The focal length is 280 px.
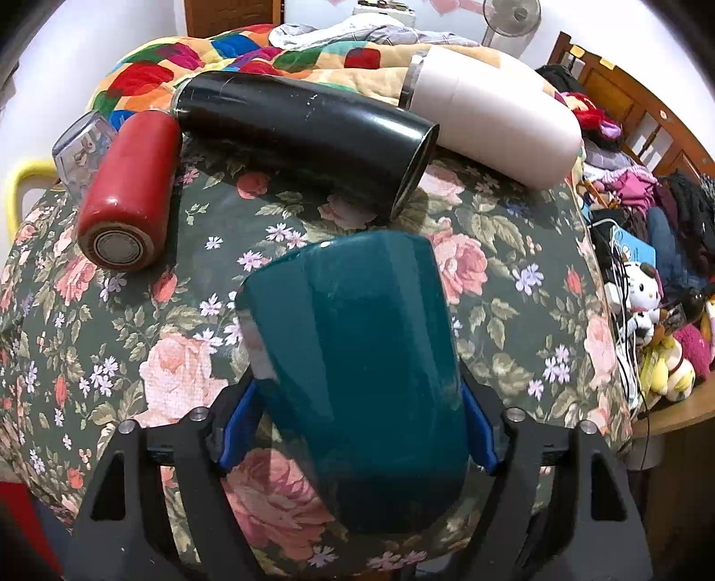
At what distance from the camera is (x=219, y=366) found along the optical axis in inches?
4.68

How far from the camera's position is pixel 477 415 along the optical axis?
3.07 inches

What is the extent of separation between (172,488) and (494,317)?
0.201m

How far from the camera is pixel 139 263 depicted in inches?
4.82

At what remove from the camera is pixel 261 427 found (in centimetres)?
10.9

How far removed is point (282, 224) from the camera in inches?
6.15

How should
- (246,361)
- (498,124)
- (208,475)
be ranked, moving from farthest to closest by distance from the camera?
(498,124)
(246,361)
(208,475)

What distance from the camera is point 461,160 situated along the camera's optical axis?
0.660 feet

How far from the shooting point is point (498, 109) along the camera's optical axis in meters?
0.140

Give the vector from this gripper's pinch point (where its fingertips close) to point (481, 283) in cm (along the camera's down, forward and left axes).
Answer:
(-3.8, 2.2, -7.4)

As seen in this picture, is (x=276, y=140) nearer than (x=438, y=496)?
No

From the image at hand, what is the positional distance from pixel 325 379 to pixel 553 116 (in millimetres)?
216

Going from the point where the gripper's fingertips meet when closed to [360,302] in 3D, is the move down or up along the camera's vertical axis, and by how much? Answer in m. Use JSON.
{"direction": "up", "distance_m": 0.031}

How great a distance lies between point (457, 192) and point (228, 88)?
178 millimetres

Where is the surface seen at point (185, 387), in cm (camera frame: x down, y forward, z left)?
(5.0, 11.2, 8.7)

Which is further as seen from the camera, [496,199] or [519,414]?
[496,199]

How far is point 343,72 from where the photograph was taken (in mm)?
444

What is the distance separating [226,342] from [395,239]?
0.328 ft

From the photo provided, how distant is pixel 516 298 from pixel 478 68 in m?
0.163

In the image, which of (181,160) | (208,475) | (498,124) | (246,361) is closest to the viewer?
(208,475)

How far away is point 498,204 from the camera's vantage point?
0.184m

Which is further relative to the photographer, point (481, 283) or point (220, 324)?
point (481, 283)

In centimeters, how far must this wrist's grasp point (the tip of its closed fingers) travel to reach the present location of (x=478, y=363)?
6.4

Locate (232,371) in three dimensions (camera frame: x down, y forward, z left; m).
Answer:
(0.040, 0.119, 0.061)

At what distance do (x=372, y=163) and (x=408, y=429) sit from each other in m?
0.111

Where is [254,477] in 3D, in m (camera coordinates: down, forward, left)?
(0.087, 0.098, 0.047)

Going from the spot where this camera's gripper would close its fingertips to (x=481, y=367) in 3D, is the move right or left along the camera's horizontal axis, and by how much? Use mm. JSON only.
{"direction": "right", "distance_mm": 65}
